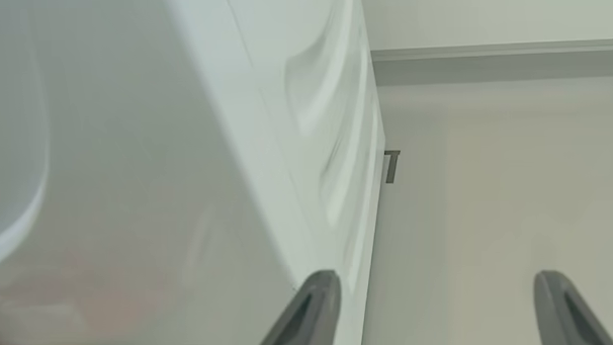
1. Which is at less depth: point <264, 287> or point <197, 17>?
Point <197, 17>.
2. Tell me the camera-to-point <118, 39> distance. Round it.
25 centimetres.
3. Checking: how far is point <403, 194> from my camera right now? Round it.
73 centimetres.
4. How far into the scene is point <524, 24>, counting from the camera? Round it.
82 centimetres.
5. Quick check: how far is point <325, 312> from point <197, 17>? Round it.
19 centimetres.
